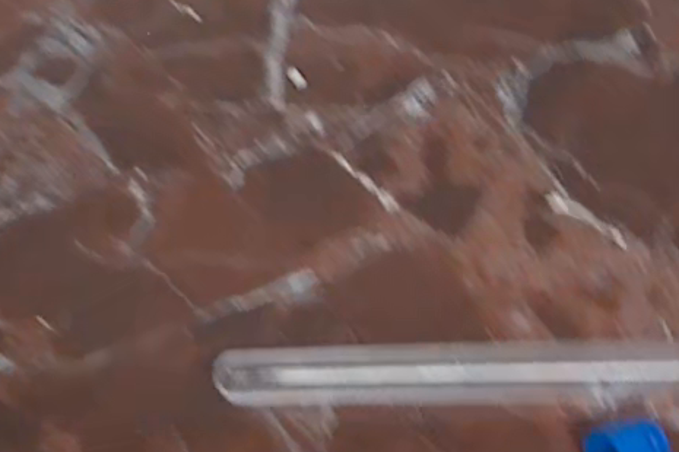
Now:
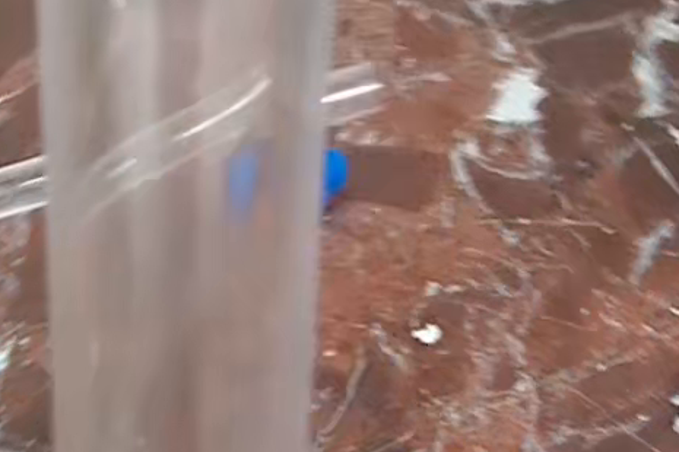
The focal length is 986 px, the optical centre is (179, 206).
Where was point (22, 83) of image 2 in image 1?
[334, 266]
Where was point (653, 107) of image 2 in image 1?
out of view
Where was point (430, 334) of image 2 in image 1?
out of view
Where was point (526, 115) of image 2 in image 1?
out of view
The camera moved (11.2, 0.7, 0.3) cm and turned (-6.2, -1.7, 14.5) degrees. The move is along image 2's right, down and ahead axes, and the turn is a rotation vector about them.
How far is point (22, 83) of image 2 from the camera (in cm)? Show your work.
In image 1: (334, 266)
Lens distortion: small, but non-square pixels can throw off triangulation
Estimated depth ≈ 32.7 cm
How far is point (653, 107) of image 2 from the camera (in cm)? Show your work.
In image 1: out of view, so can't triangulate
Estimated depth ≈ 29.2 cm
